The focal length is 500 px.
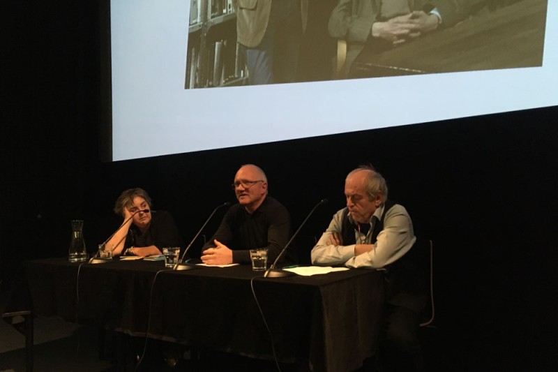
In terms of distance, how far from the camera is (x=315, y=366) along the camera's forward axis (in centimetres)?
159

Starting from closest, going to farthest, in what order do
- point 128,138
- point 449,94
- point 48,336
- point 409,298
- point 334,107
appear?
point 409,298
point 449,94
point 334,107
point 48,336
point 128,138

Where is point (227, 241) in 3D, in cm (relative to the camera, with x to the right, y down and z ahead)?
(-29, 31, 284)

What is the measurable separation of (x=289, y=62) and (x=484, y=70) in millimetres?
1224

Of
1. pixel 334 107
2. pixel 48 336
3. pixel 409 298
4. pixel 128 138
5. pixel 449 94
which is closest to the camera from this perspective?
pixel 409 298

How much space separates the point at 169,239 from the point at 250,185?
2.31 ft

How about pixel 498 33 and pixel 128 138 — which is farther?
pixel 128 138

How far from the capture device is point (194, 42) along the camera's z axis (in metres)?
3.82

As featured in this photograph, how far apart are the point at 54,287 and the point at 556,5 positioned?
8.86 feet

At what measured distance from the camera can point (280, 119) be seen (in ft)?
10.6

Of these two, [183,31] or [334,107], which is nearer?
[334,107]

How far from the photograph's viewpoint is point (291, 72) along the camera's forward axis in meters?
3.17

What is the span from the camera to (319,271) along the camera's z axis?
196cm

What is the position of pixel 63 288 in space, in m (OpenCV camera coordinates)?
(-1.07, 0.51, 2.50)

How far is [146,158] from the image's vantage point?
14.1ft

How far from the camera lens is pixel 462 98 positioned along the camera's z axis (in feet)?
8.14

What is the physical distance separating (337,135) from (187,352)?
5.48 feet

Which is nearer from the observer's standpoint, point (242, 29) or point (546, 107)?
point (546, 107)

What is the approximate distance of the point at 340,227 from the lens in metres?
2.43

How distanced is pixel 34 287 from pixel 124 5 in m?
2.81

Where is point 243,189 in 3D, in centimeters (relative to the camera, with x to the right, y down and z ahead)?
(-19, 2, 271)

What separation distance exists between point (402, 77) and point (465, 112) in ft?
1.33

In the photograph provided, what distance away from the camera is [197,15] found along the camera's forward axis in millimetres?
3779
